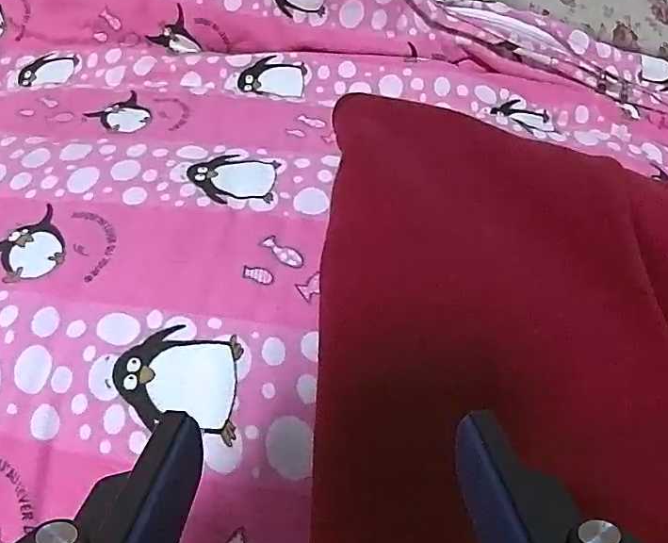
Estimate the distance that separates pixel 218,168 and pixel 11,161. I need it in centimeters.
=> ~13 cm.
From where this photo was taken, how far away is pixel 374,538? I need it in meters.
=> ~0.15 m.
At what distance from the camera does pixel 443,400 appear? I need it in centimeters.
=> ~17 cm.
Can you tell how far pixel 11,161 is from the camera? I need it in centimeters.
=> ~31 cm.
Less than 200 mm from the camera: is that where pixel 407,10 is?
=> No.
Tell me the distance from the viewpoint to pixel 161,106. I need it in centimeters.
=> ~38 cm.
